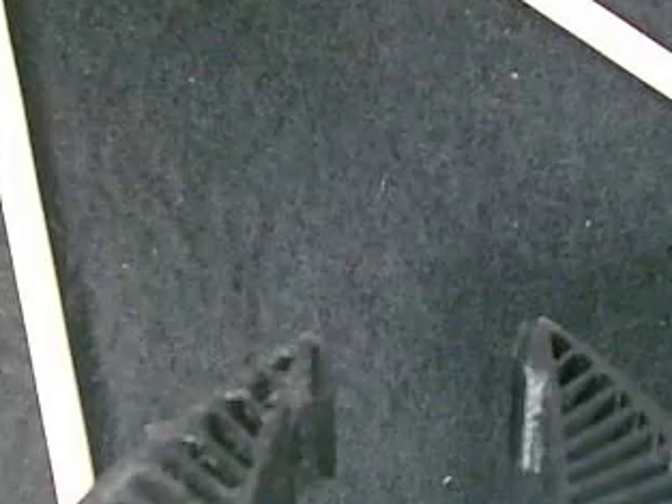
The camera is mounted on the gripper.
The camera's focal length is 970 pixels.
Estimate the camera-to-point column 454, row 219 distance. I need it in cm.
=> 15.9 cm
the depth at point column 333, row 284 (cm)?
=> 16.0 cm
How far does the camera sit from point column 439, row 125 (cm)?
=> 15.9 cm
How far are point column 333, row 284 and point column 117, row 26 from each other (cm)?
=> 5.5 cm
